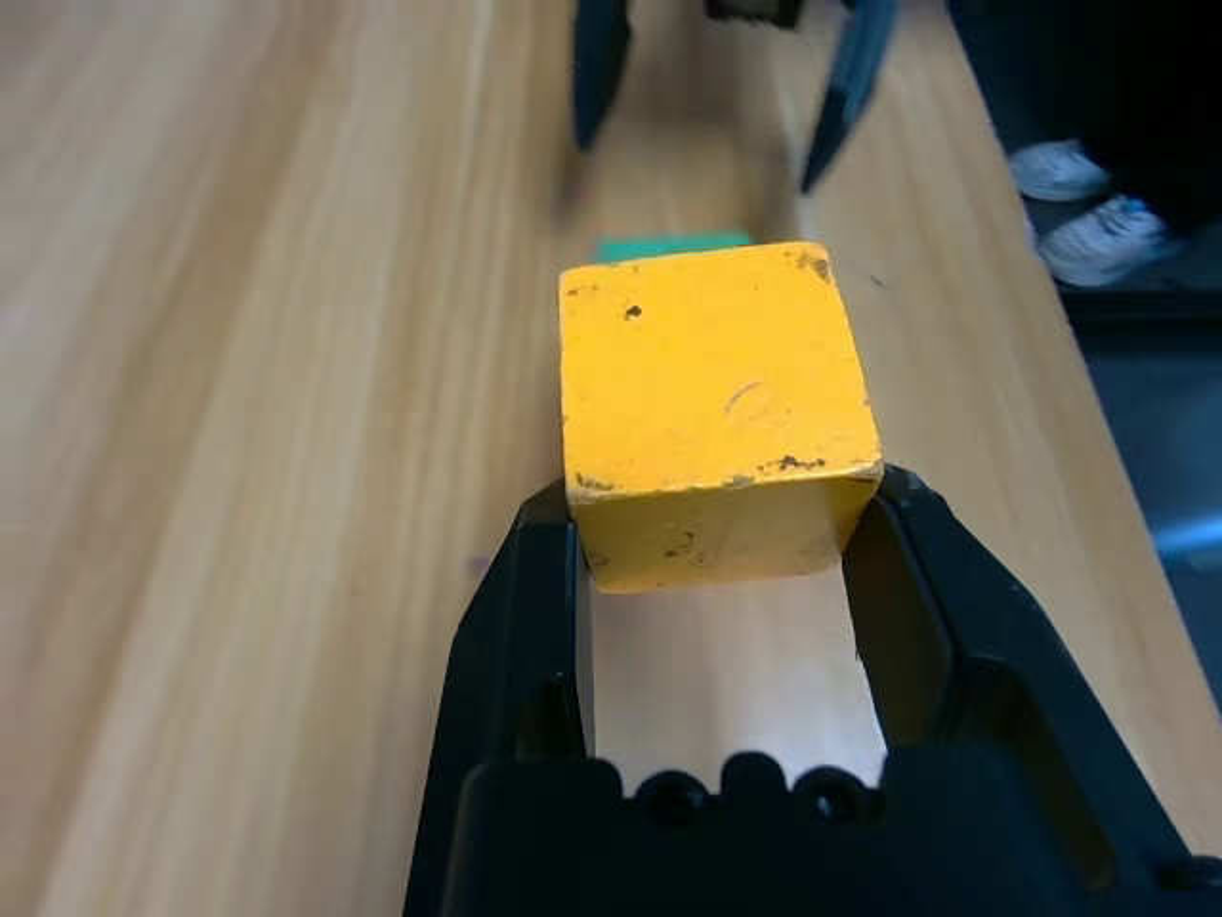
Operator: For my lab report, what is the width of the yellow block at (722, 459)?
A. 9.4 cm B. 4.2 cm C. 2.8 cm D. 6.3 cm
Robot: B. 4.2 cm
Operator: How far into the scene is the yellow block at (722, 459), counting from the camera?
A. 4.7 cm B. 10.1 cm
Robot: B. 10.1 cm
